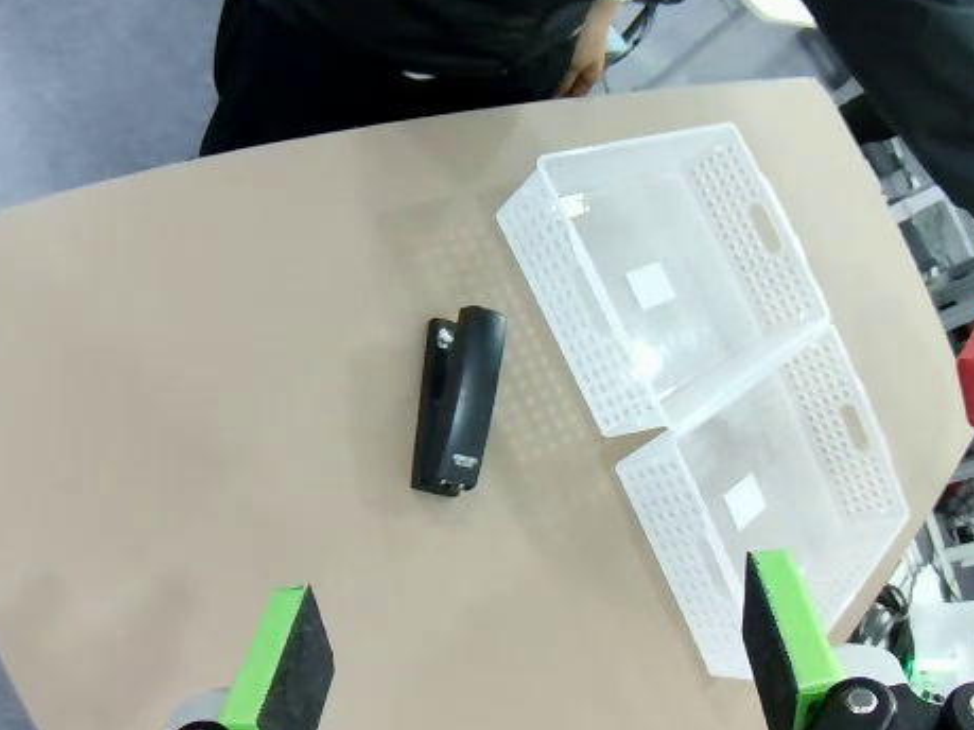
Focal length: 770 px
What's your best estimate of how long the stapler located at (457, 397) is in centimetres? Round it.
12
